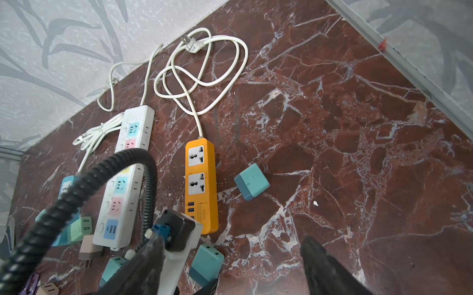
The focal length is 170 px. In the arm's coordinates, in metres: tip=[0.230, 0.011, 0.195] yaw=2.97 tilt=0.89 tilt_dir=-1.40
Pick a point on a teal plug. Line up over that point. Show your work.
Teal plug: pixel (252, 182)
Going straight down, the gripper lands at: (275, 223)
Offset right in the image ≈ -0.026 m
Offset up in the image ≈ 0.058 m
Image right, in the arm's axes = (cos(yaw), sin(yaw)) = (cos(2.97), sin(2.97)) = (-0.985, 0.171)
Image up, in the arm's axes = (-sin(yaw), cos(yaw)) = (-0.171, -0.985)
Move = offset right * image right + offset up * image up = -0.026 * (-0.985, 0.171) + 0.058 * (-0.171, -0.985) = (0.016, -0.062) m
Goal = tip + move = (0.230, 0.011) + (0.016, -0.062) = (0.246, -0.051) m
Length of the move = sqrt(0.016^2 + (-0.062)^2) = 0.064 m
Lined up to begin with (within 0.02 m)? 0.064 >= 0.02, so no
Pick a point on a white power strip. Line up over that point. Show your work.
White power strip: pixel (114, 228)
Going straight down, the gripper lands at: (275, 223)
Offset right in the image ≈ -0.317 m
Offset up in the image ≈ -0.010 m
Image right, in the arm's axes = (cos(yaw), sin(yaw)) = (cos(2.97), sin(2.97)) = (-0.985, 0.171)
Image up, in the arm's axes = (-sin(yaw), cos(yaw)) = (-0.171, -0.985)
Move = offset right * image right + offset up * image up = -0.317 * (-0.985, 0.171) + (-0.010) * (-0.171, -0.985) = (0.314, -0.044) m
Goal = tip + move = (0.230, 0.011) + (0.314, -0.044) = (0.544, -0.033) m
Length of the move = sqrt(0.314^2 + (-0.044)^2) = 0.317 m
Lined up to begin with (within 0.02 m)? 0.317 >= 0.02, so no
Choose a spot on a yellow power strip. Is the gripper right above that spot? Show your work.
Yellow power strip: pixel (201, 177)
Going straight down, the gripper lands at: (275, 223)
Offset right in the image ≈ -0.119 m
Offset up in the image ≈ 0.073 m
Image right, in the arm's axes = (cos(yaw), sin(yaw)) = (cos(2.97), sin(2.97)) = (-0.985, 0.171)
Image up, in the arm's axes = (-sin(yaw), cos(yaw)) = (-0.171, -0.985)
Move = offset right * image right + offset up * image up = -0.119 * (-0.985, 0.171) + 0.073 * (-0.171, -0.985) = (0.105, -0.092) m
Goal = tip + move = (0.230, 0.011) + (0.105, -0.092) = (0.335, -0.081) m
Length of the move = sqrt(0.105^2 + (-0.092)^2) = 0.140 m
Lined up (within 0.02 m)? 0.140 >= 0.02, so no
